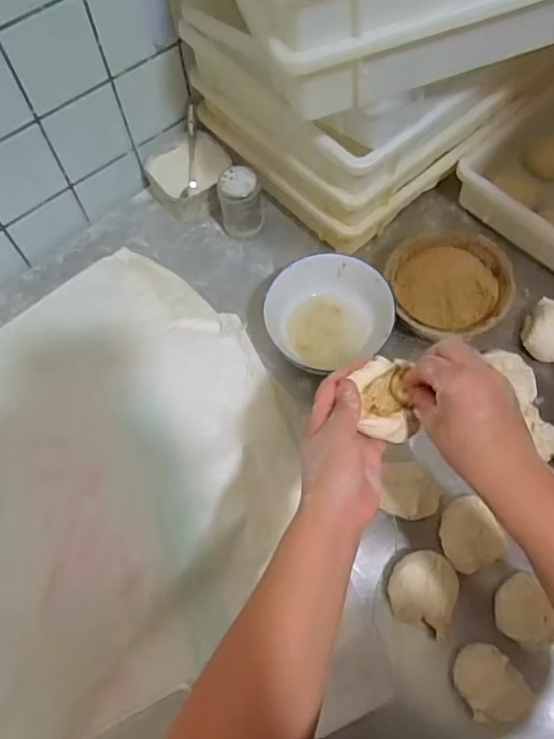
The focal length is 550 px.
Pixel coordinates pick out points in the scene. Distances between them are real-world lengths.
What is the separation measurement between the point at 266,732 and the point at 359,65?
483 mm

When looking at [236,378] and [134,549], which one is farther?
[236,378]

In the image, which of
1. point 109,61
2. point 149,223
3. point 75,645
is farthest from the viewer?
point 149,223

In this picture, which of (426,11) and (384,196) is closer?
(426,11)

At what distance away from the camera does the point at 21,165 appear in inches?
25.77

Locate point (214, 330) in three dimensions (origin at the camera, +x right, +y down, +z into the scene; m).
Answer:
(-0.076, -0.047, 0.675)

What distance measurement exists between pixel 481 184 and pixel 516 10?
0.232m

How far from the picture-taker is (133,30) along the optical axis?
631 millimetres

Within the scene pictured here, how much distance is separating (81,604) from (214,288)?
1.299 feet

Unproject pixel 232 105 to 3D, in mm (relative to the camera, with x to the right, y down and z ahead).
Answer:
(-55, -325, 683)

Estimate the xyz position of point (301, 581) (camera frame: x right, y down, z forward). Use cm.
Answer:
(1.6, 14.1, 36.9)

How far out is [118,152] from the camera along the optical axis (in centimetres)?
73.6

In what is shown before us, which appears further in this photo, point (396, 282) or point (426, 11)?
point (396, 282)

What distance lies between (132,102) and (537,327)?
0.564 meters

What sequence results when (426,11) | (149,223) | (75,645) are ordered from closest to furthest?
1. (426,11)
2. (75,645)
3. (149,223)

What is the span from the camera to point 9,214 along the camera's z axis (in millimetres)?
686

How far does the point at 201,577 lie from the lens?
0.552 metres

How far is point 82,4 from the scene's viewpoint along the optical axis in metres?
0.575

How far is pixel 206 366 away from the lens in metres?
0.646

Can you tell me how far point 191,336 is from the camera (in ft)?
2.183

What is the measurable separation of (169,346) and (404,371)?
308mm

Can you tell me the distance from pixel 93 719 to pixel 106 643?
6.3cm

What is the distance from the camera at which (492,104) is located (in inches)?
27.04
